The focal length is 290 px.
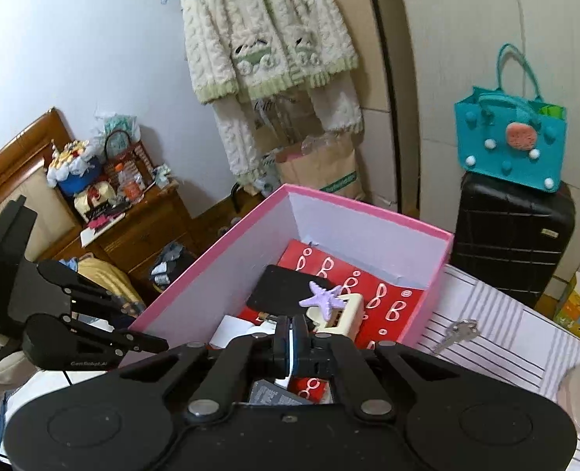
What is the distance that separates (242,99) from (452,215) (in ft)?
2.84

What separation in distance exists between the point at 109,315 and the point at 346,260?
0.921 ft

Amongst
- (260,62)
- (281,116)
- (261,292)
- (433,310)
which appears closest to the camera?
(433,310)

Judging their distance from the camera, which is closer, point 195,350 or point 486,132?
point 195,350

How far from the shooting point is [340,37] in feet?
2.73

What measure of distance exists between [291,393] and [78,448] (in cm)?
22.7

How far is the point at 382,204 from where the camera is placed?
4.563 feet

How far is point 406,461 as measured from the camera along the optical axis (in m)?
0.04

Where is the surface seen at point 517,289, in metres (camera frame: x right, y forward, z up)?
(0.704, 0.694, -0.152)

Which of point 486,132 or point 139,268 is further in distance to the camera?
point 139,268

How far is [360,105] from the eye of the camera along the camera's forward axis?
113.3 centimetres

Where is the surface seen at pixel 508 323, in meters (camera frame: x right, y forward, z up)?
(0.253, 0.257, -0.095)

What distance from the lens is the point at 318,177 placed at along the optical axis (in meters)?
1.13

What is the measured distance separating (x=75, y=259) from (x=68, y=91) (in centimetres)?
77.3

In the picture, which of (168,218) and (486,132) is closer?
(486,132)

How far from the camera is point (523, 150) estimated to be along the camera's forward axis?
513mm

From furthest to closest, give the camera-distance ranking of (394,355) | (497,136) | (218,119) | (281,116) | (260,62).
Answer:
(281,116), (218,119), (260,62), (497,136), (394,355)

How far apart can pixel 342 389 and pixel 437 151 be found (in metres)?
1.02

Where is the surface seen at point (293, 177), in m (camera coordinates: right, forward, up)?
(0.014, 1.129, 0.227)

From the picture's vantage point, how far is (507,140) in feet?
1.72

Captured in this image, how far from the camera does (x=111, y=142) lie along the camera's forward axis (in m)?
1.07

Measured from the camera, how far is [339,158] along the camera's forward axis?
1.14m

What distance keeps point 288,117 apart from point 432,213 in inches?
32.79
